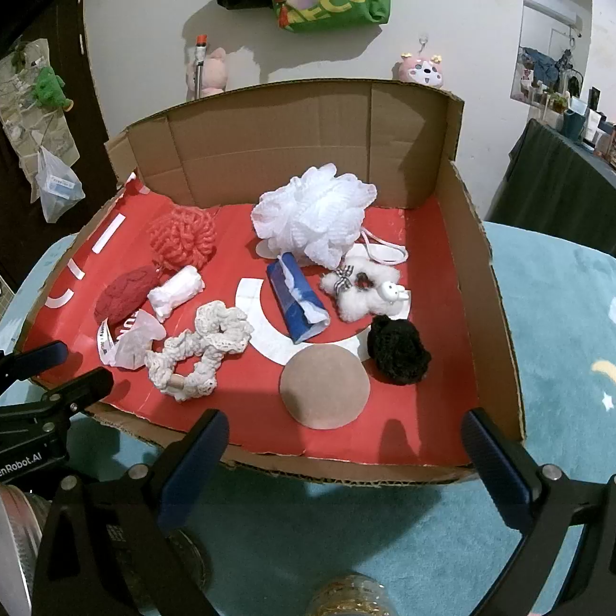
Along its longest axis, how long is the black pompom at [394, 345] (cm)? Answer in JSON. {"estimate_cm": 4.6}
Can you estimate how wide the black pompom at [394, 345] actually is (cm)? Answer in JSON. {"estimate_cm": 3.0}
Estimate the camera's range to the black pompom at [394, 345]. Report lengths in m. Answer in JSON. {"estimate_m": 0.162}
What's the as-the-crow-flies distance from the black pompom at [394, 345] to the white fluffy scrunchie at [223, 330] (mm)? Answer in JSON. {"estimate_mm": 105}
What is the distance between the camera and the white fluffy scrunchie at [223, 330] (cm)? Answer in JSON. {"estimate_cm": 17.2}
